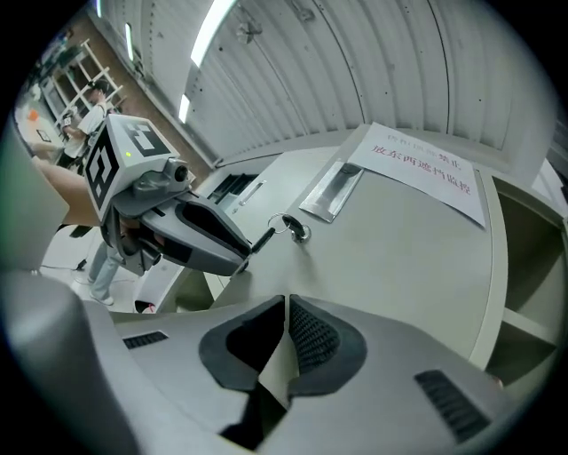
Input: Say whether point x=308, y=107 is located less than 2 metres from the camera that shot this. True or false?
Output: true
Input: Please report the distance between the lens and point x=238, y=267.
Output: 0.121 metres
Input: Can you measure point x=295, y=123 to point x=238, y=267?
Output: 1.957 metres
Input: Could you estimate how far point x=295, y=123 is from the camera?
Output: 1.491 metres
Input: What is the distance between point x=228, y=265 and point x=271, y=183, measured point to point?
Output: 0.311 metres
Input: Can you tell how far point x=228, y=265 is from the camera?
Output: 0.117 metres
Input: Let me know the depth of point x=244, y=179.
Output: 3.072 metres
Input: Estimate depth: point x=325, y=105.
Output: 1.068 metres
